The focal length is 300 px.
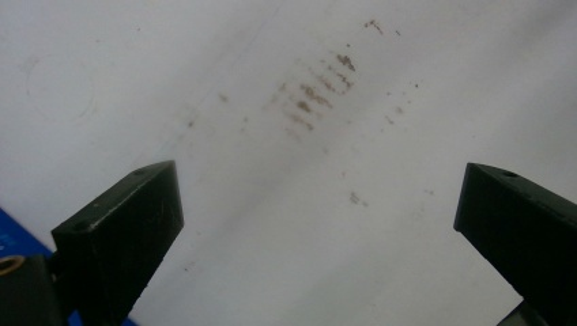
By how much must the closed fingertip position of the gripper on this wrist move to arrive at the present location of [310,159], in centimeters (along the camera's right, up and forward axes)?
(0.7, 1.0, 11.3)

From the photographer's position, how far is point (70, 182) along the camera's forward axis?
0.744ft

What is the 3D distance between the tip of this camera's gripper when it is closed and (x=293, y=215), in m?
0.122

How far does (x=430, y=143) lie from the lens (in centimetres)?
22.6

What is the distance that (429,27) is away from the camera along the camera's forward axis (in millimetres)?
217

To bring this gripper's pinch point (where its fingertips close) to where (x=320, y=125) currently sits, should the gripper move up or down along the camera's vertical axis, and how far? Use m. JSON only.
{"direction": "up", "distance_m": 0.036}

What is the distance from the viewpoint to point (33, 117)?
22.2 centimetres

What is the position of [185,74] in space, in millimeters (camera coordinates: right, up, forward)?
(-77, 67, 220)

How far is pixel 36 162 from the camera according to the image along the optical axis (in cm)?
22.5

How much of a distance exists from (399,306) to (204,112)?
0.219 meters

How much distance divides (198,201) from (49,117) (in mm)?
129

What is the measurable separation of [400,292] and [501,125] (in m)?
0.153

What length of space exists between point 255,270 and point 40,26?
0.244 metres

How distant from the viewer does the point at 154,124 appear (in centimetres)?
22.3

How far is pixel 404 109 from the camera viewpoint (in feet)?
0.732

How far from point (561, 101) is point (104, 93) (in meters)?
0.346

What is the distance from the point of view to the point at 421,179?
22.9cm

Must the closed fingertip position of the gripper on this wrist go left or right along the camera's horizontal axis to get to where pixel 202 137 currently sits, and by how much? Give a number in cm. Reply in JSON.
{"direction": "left", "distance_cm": 7.5}

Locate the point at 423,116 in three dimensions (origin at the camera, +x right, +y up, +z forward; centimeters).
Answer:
(10.3, 3.6, 22.4)

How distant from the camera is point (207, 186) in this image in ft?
0.746

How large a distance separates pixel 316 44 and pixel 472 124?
0.439 feet

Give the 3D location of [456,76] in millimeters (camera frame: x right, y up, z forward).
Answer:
(126, 65, 221)
